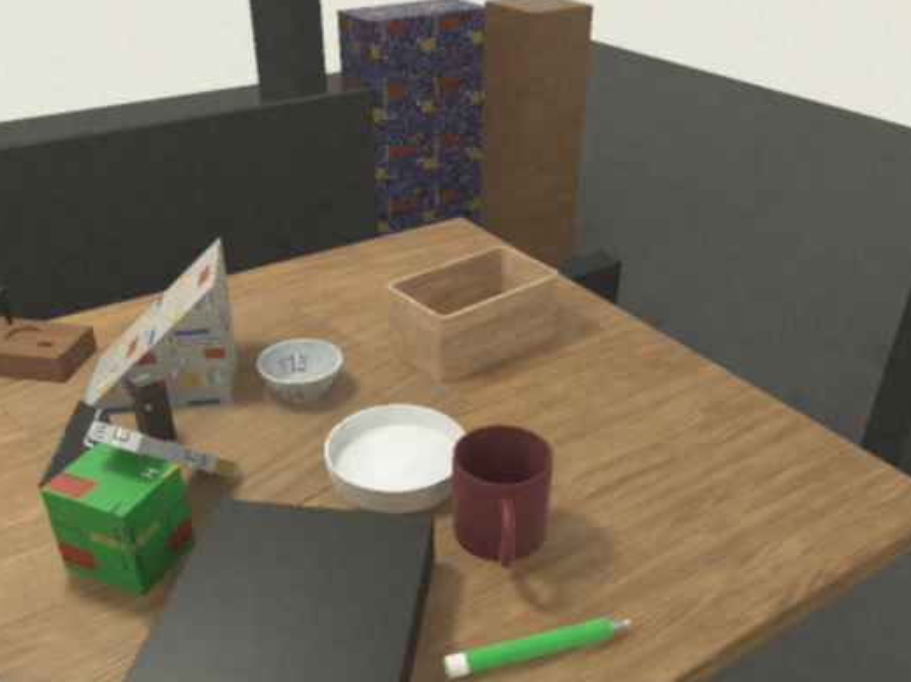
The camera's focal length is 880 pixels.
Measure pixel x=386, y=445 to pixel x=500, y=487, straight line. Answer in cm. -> 19.5 cm
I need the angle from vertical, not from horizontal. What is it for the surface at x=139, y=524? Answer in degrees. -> 0°
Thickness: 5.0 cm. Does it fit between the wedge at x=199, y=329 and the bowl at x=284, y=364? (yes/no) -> no
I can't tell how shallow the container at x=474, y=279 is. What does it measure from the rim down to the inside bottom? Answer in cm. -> 7.6 cm
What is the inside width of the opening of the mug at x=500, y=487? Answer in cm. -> 7.8 cm
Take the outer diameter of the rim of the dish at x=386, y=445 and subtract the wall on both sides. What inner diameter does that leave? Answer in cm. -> 12.9 cm
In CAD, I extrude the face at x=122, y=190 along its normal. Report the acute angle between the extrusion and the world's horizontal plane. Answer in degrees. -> 0°
